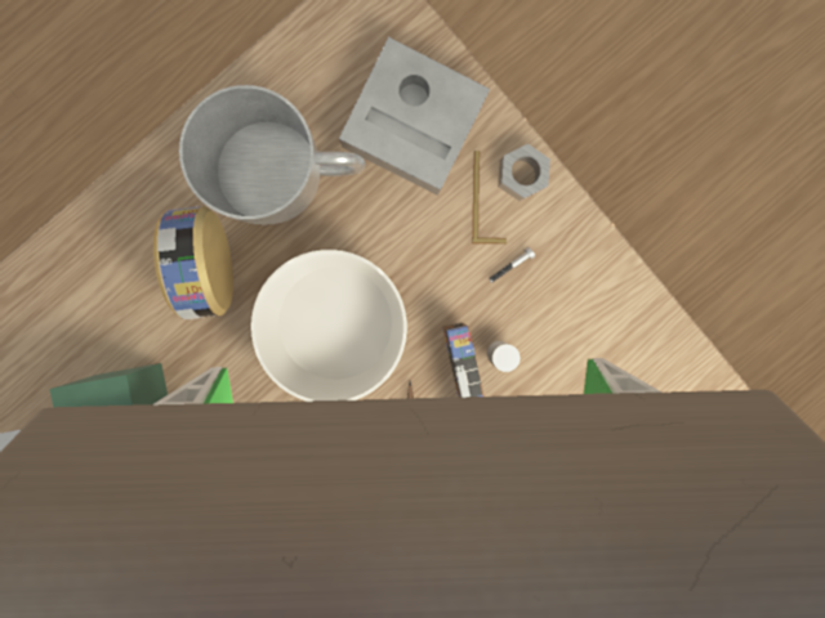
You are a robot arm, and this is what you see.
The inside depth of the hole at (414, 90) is 2.4 centimetres.
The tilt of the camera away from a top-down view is 3 degrees.
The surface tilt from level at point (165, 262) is 1 degree.
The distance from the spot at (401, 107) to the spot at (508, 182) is 10.5 centimetres.
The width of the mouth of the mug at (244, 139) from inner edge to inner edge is 9.1 centimetres.
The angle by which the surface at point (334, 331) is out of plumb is 90 degrees.
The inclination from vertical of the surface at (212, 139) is 4 degrees.
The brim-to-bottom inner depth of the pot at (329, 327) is 5.2 centimetres.
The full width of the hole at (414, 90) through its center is 2.5 centimetres.
